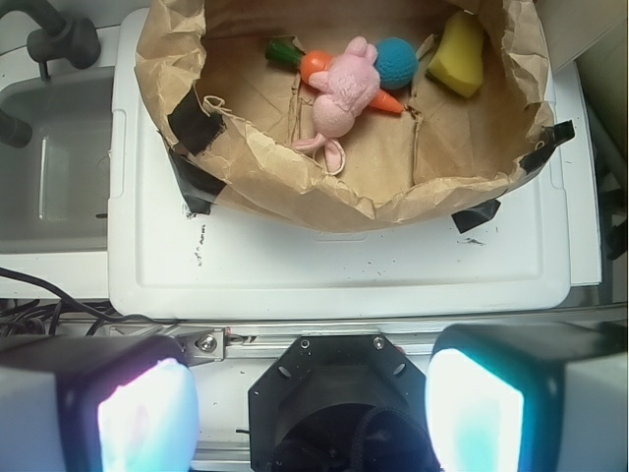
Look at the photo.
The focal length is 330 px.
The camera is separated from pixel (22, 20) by 284 mm.
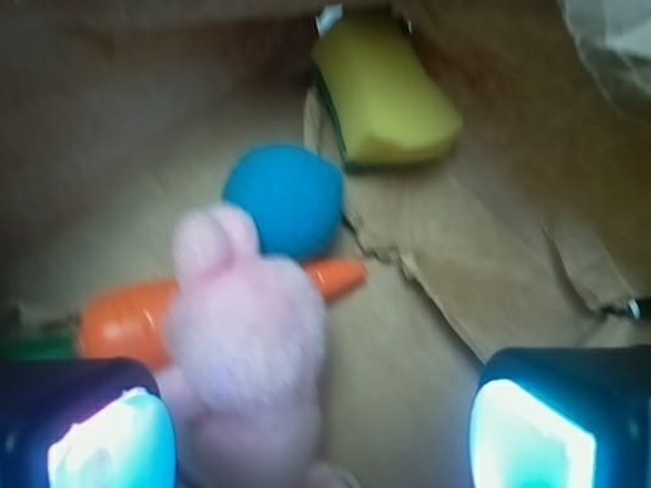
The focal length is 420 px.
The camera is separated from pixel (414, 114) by 145 mm.
